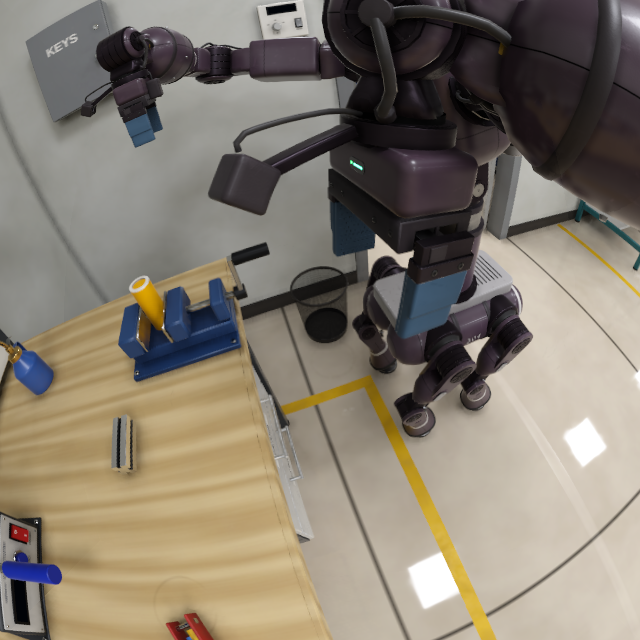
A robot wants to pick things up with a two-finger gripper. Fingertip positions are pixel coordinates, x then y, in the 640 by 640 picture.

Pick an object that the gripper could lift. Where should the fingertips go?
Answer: [[110, 448], [146, 445]]

